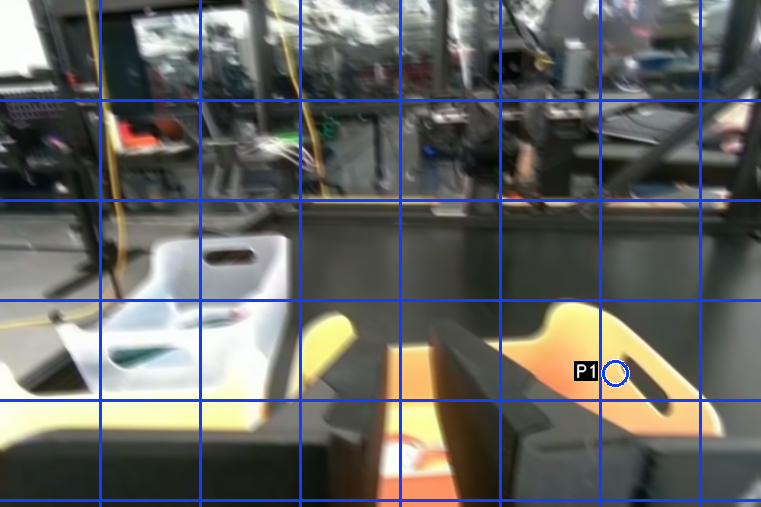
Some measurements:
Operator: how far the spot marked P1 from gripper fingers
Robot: 8.5 in
